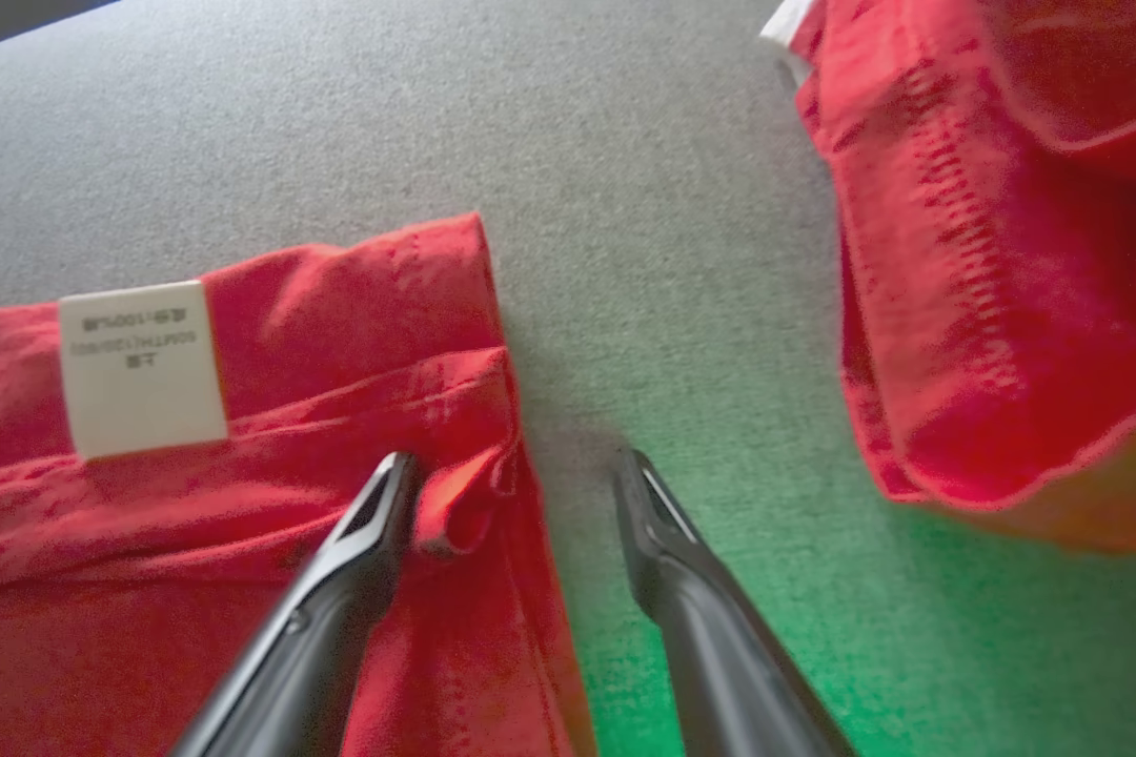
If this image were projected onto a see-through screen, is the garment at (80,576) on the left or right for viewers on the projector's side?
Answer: left
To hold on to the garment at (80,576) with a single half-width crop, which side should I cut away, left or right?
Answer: right
